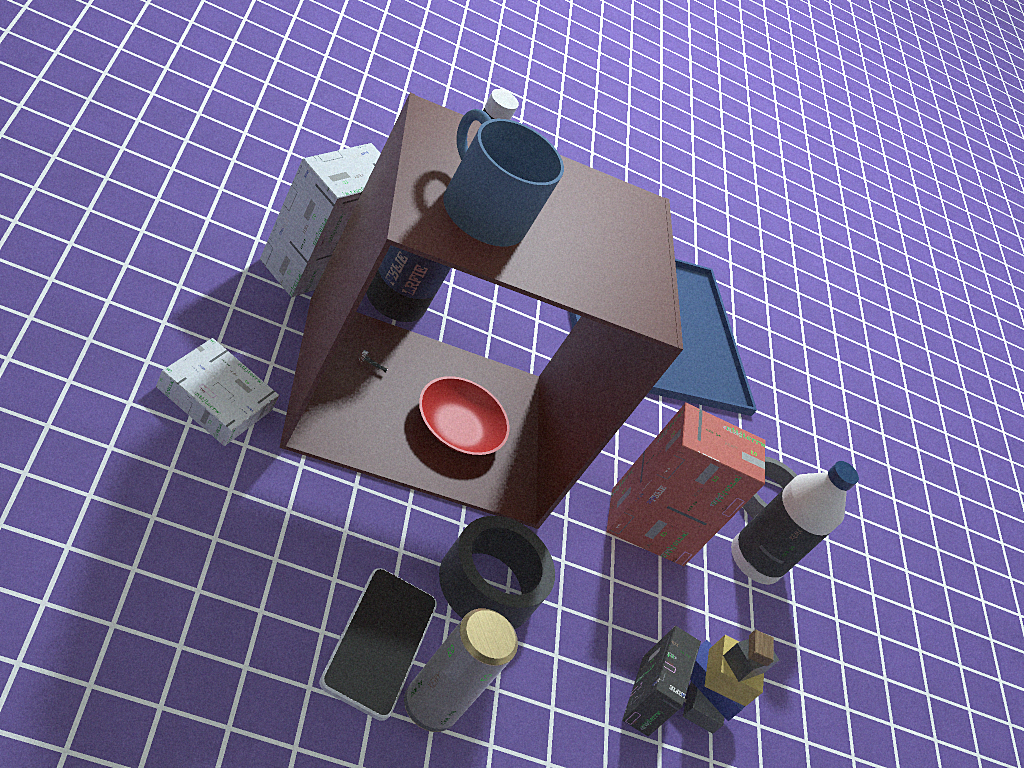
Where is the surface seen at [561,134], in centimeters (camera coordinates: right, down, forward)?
(7.3, -36.8, 184.9)

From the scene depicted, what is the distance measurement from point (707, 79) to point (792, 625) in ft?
3.63

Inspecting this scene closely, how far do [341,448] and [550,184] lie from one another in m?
0.37

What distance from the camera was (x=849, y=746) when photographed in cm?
132.5

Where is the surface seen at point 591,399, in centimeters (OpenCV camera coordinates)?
(8.2, 1.6, 129.1)

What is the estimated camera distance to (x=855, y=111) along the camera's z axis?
2353 millimetres

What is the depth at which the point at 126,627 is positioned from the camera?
1.05 metres

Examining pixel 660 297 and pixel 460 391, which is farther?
pixel 460 391

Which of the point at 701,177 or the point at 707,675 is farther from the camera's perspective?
the point at 701,177

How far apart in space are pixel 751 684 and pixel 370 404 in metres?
0.48

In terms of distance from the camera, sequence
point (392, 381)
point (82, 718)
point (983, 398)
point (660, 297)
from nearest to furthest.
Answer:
point (82, 718) < point (660, 297) < point (392, 381) < point (983, 398)

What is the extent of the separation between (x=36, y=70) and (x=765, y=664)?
3.406 feet

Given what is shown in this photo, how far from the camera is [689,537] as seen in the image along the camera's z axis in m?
1.35

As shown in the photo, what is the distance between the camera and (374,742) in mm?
1086

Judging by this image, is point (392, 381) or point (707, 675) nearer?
point (707, 675)

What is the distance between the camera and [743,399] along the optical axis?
5.334ft

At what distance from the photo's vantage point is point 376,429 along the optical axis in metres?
1.31

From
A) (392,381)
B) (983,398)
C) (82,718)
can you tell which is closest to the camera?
(82,718)

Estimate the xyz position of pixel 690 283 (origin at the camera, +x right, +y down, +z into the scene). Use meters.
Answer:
(0.248, -0.140, 1.742)

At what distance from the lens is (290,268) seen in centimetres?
137.2

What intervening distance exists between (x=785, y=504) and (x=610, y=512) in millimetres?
190

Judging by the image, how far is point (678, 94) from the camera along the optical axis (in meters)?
2.09

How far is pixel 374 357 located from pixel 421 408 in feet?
0.30
